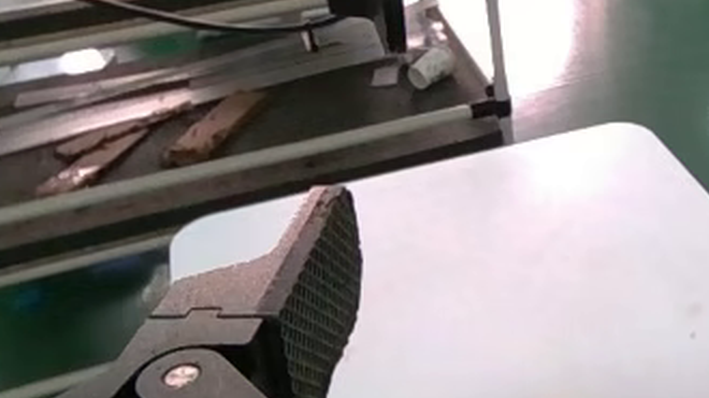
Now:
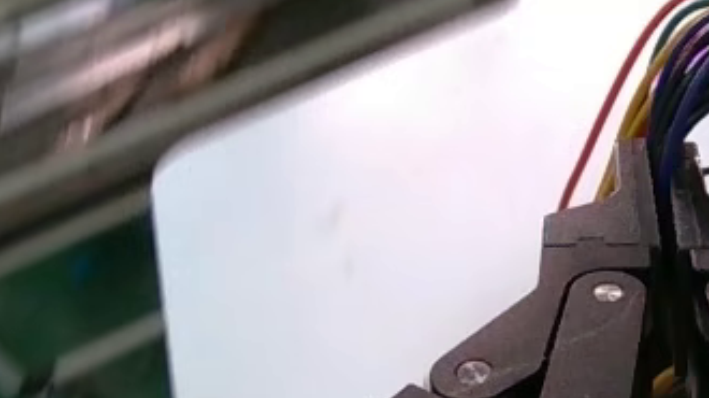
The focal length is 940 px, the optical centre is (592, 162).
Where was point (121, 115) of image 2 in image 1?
[114, 165]
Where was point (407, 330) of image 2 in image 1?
out of view
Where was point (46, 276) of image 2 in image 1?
out of view
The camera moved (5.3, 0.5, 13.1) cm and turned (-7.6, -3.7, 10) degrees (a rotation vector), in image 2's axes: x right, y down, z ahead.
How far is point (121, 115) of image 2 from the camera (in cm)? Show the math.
Same point in image 1: (114, 165)
Lens distortion: small
With the camera's turn undone = (114, 165) rotated by (7.6, 3.7, -10) degrees = (184, 118)
Shift in x = 184 - 121 = 63 px
Pixels from centre = 184 - 592 = -408 px
Depth = (focal length × move right - pixels from centre × move ahead) / shift = (940 × 5.3 - (-408) × 13.1) / 63 = (4982 - (-5344.8)) / 63 = 10326.8 / 63 = 163.9 cm
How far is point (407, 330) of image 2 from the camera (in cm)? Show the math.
Same point in image 1: out of view, so can't triangulate
Depth by eye ≈ 72.5 cm
